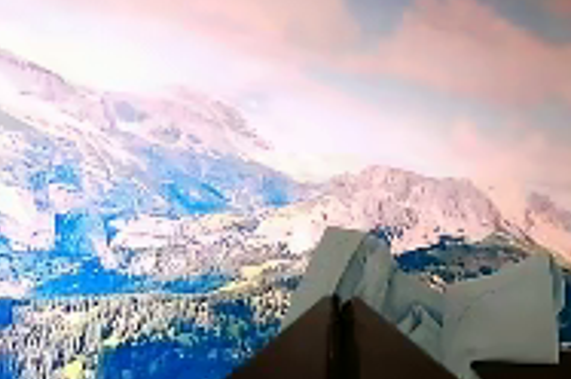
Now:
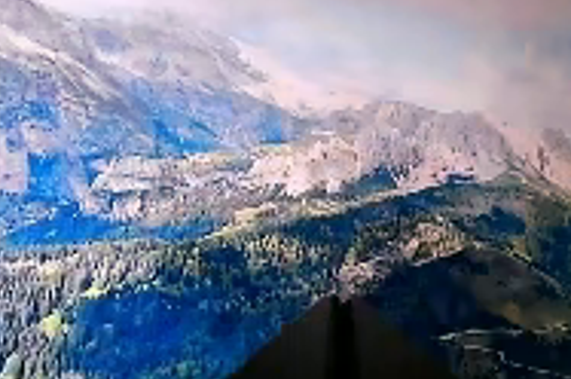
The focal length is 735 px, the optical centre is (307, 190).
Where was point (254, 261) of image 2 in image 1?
[260, 314]
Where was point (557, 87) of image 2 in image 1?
[540, 155]
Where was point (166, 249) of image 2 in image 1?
[179, 301]
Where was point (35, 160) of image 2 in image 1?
[60, 219]
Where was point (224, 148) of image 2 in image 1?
[231, 209]
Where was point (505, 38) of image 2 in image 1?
[490, 110]
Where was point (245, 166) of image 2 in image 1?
[251, 226]
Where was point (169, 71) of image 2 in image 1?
[182, 139]
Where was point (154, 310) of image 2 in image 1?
[167, 358]
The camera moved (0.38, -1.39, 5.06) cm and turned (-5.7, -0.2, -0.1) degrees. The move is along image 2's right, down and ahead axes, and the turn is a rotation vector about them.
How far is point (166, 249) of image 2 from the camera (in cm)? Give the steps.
Same point in image 1: (179, 301)
Lens distortion: small
With the camera's turn undone = (179, 301) rotated by (5.7, 0.2, 0.1) degrees = (183, 227)
Parallax in y = 227 - 249 = -22 px
Pixels from centre = 227 - 190 = 37 px
Depth = (focal length * move down - pixels from centre * move ahead) / parallax = (735 * (-1.39) - 37 * 5.06) / (-22) = (-1021.65 - 187.22) / (-22) = -1208.87 / (-22) = 54.9 cm
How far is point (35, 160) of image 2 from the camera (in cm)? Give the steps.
Same point in image 1: (60, 219)
Lens distortion: small
With the camera's turn undone = (60, 219) rotated by (5.7, 0.2, 0.1) degrees = (63, 145)
Parallax in x = 63 - 35 = 28 px
Pixels from centre = 63 - 307 = -244 px
Depth = (focal length * move right - pixels from centre * move ahead) / parallax = (735 * 0.38 - (-244) * 5.06) / 28 = (279.3 - (-1234.64)) / 28 = 1513.94 / 28 = 54.1 cm
